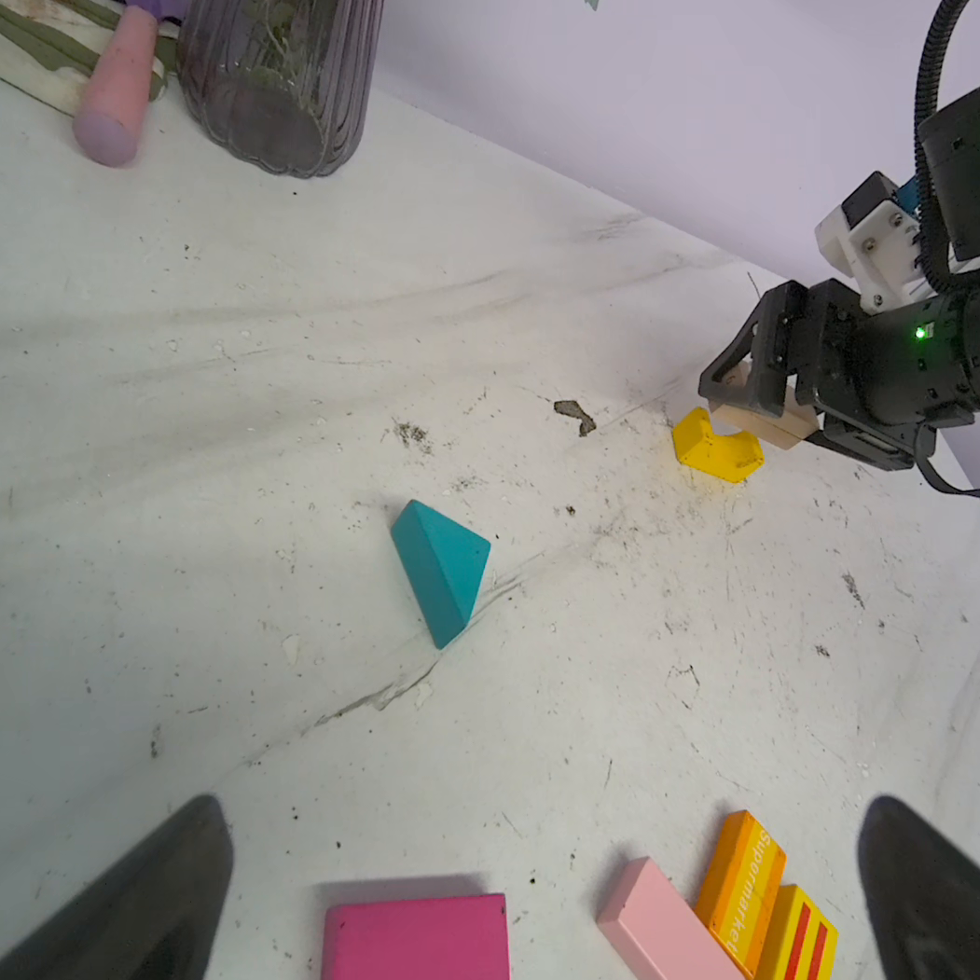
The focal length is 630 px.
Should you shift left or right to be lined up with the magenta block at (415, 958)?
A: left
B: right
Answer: A
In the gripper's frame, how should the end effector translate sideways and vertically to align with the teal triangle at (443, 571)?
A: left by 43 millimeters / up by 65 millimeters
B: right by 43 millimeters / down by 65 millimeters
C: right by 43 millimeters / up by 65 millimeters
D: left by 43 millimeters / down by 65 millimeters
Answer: D
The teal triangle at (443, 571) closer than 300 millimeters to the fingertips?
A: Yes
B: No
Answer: A
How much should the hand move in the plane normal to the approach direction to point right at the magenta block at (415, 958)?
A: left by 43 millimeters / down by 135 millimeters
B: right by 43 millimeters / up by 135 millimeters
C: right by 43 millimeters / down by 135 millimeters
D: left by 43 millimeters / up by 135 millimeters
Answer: A
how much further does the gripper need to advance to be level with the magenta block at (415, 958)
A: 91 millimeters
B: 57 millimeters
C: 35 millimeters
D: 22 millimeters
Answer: B
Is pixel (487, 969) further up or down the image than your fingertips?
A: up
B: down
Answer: B
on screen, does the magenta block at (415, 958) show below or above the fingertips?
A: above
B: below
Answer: B
